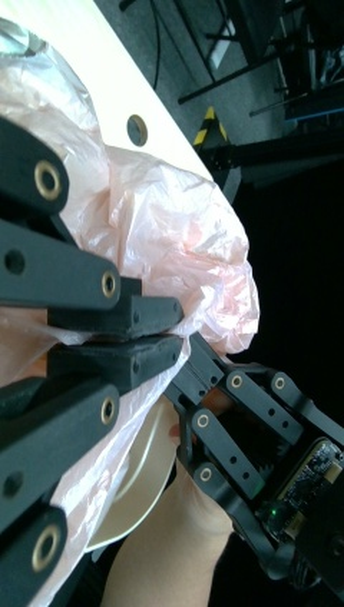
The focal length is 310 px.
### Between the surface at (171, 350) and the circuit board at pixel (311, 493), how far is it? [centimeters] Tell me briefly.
About 9.9 centimeters.

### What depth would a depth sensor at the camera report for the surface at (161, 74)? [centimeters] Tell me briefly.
I'd estimate 136.8 centimeters.

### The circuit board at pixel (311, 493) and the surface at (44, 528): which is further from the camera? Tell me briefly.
My answer is the circuit board at pixel (311, 493).

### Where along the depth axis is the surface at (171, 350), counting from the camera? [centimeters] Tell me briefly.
It's about 9.6 centimeters away.

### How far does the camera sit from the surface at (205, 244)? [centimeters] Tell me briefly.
That's 13.4 centimeters.

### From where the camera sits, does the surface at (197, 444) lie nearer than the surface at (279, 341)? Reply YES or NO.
YES

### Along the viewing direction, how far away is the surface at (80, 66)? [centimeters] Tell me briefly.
Close to 42.9 centimeters.

